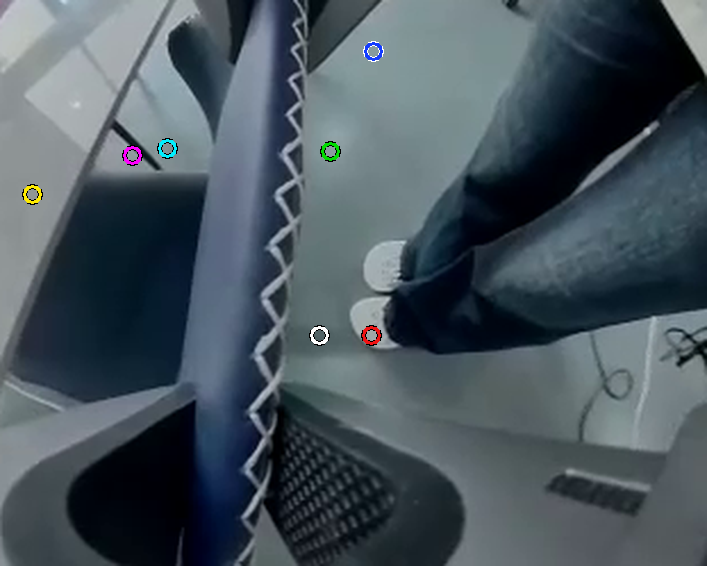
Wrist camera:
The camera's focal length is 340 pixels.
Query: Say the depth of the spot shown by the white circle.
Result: approx. 95.5 centimeters
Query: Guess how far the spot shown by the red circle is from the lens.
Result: approx. 94.7 centimeters
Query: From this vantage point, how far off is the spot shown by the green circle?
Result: approx. 100.4 centimeters
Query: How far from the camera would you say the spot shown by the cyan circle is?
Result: approx. 94.0 centimeters
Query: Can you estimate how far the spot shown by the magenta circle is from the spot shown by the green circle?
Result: approx. 66.6 centimeters
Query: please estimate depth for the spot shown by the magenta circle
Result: approx. 92.1 centimeters
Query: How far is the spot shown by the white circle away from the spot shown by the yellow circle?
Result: approx. 83.3 centimeters
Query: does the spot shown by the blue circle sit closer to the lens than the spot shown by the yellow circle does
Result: nope
